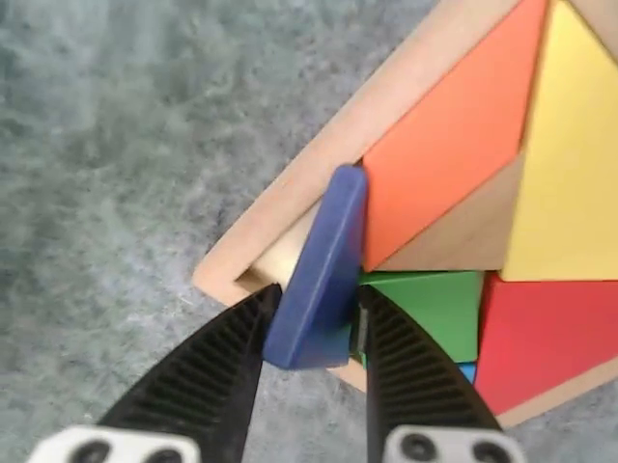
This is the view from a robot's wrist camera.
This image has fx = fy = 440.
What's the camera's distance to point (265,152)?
It's 11.4 cm away.
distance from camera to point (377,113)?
Roughly 9.9 cm from the viewpoint.
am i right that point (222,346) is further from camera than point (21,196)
No.
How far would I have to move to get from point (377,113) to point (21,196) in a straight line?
They're about 10.2 cm apart.
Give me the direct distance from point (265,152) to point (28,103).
approx 6.0 cm
